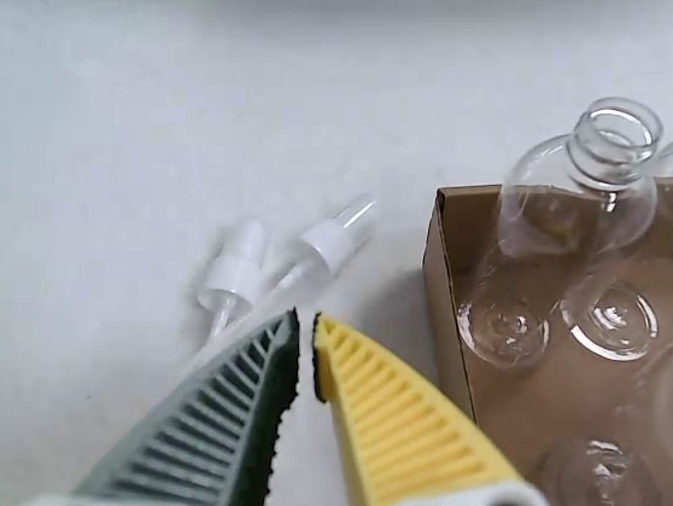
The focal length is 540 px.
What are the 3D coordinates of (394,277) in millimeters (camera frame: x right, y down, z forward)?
(27, 11, 248)

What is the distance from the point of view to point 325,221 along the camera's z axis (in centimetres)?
25.5

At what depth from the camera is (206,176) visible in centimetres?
28.5

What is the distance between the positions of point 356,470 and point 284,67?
29.7cm

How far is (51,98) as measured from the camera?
322 millimetres

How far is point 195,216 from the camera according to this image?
0.269 meters

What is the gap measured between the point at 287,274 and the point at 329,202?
50 mm

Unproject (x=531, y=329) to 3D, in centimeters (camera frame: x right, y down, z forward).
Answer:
(8.2, 3.2, 22.9)

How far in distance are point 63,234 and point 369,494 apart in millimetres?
228

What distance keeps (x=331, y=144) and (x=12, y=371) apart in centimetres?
18.4

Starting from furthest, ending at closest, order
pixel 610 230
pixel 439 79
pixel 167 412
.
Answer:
pixel 439 79 → pixel 610 230 → pixel 167 412

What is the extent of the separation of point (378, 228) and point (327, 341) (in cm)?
14.6

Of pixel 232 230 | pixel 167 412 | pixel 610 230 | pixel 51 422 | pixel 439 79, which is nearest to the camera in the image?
pixel 167 412

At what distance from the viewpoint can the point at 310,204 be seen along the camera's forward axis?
0.898 feet

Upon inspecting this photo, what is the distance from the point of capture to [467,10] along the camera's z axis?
38.1 cm

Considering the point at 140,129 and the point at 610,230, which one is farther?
the point at 140,129

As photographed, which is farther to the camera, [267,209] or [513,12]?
[513,12]

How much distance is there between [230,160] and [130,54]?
119 millimetres

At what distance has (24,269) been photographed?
0.821 feet

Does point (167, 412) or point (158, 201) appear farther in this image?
point (158, 201)

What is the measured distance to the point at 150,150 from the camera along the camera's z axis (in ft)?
0.973

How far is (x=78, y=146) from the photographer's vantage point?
29.8 cm

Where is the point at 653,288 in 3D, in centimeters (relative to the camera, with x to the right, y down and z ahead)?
(14.0, 1.5, 24.0)
